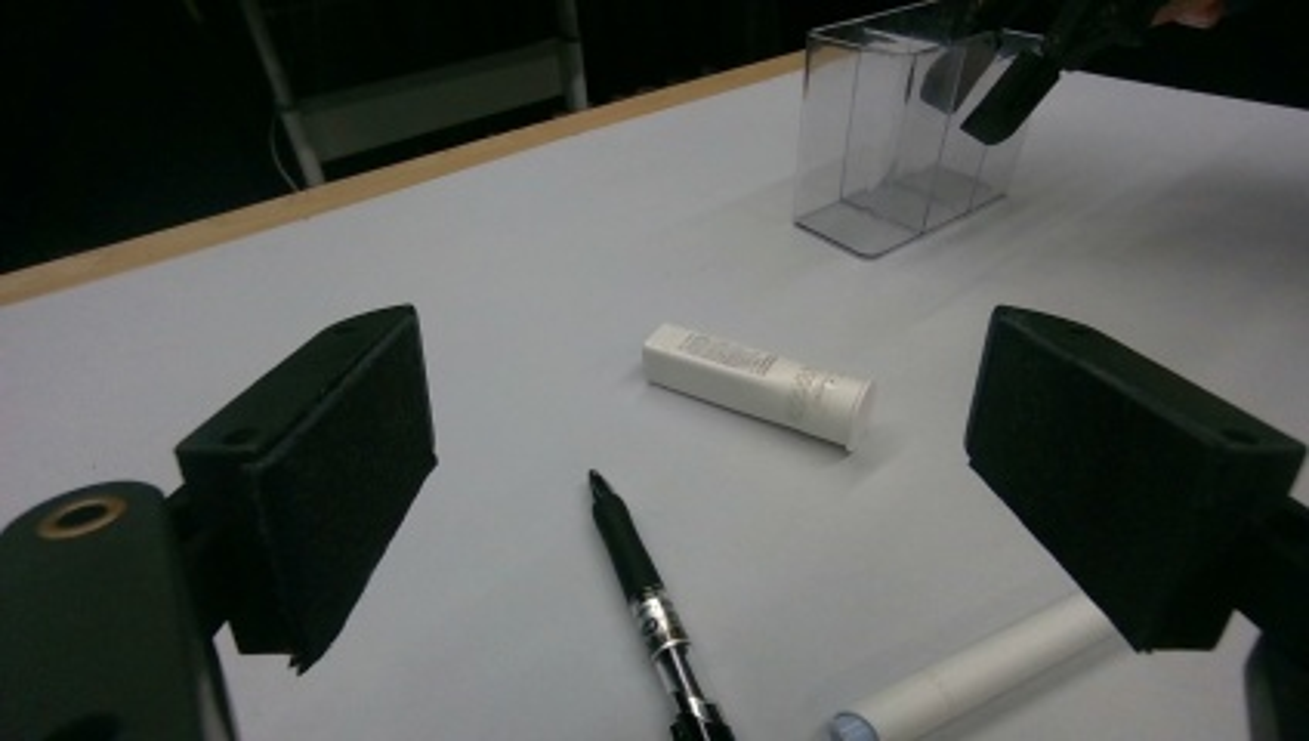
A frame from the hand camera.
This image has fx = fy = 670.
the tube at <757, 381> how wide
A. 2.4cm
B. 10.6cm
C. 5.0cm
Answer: A
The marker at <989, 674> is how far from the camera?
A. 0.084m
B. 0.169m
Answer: B
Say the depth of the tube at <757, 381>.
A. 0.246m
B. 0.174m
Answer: A
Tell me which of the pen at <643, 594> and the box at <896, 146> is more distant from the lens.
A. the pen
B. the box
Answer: B
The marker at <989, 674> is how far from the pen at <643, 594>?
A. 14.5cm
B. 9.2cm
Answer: B
